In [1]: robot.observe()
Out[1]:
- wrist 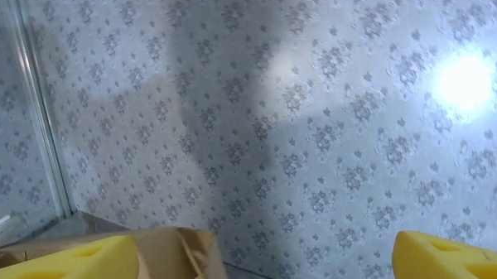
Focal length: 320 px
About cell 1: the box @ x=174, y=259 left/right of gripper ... left
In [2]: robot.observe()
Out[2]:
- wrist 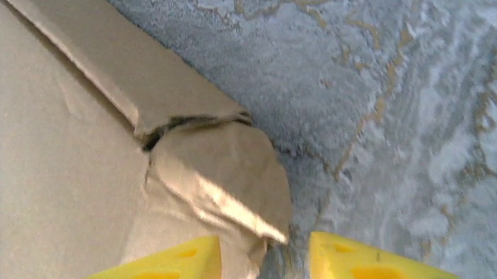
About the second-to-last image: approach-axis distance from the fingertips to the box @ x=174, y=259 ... 131 mm
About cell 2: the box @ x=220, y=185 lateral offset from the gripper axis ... left: 14 mm
